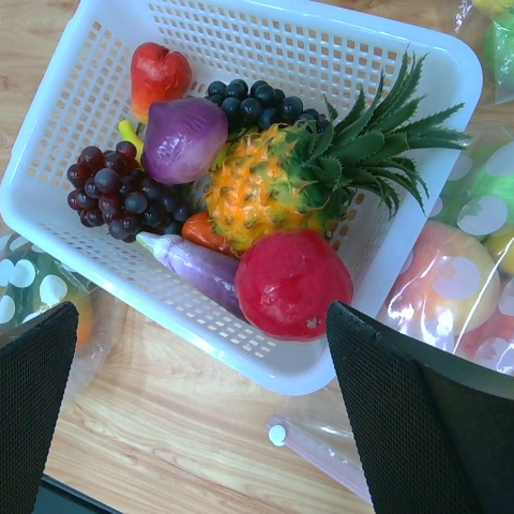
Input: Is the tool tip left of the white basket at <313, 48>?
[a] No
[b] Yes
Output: b
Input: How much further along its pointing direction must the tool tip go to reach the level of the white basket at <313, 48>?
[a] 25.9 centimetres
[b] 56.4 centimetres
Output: a
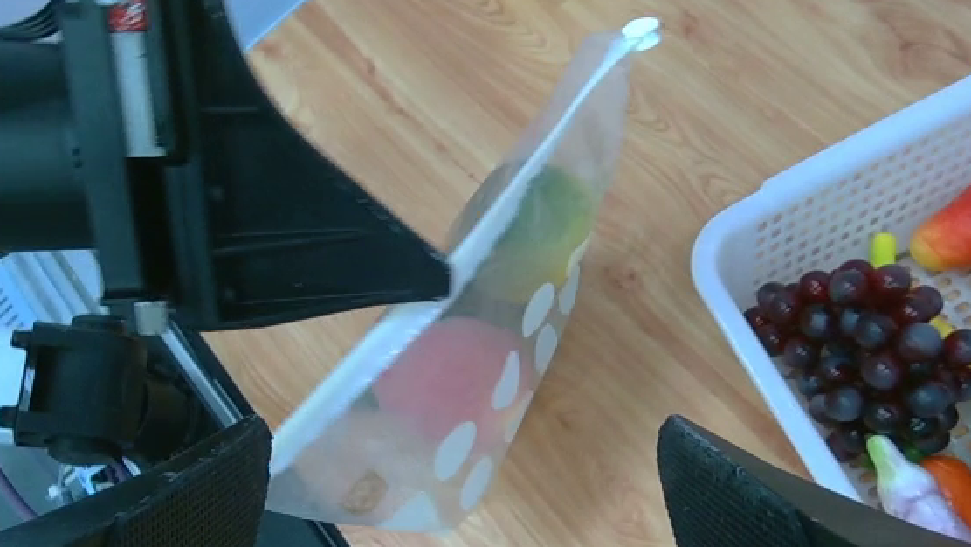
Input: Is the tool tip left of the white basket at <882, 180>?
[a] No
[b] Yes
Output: b
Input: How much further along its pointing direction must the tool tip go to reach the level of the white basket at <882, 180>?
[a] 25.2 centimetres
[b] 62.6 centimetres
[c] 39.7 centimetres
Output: a
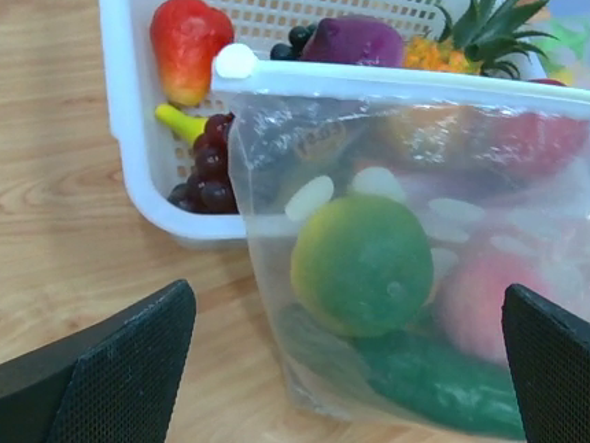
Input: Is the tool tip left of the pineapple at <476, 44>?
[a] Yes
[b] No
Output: a
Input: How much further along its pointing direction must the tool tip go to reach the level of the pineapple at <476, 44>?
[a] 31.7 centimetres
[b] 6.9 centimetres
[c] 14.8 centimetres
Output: a
